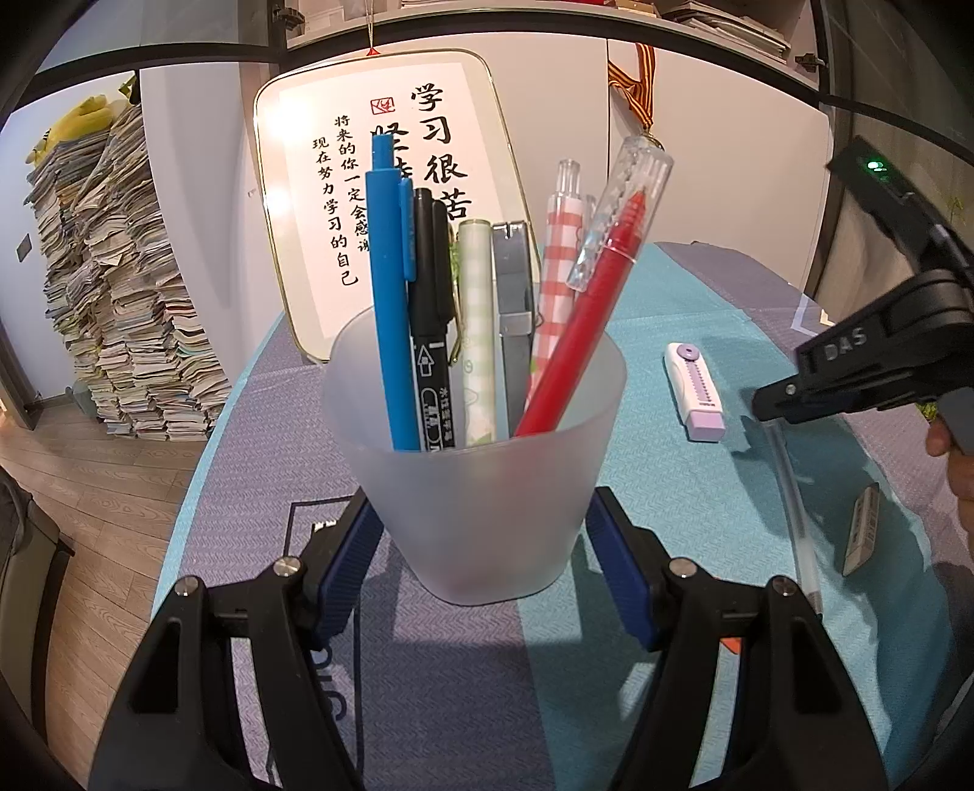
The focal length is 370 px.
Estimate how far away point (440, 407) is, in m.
0.107
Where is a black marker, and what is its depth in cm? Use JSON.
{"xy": [431, 292], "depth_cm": 9.8}
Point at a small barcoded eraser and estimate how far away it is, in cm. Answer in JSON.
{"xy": [698, 402], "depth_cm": 18.2}
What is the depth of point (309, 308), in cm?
23.3
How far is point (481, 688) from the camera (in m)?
0.100
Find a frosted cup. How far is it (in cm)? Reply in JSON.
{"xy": [485, 522], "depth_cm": 8.0}
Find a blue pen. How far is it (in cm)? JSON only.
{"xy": [387, 190], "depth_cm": 8.4}
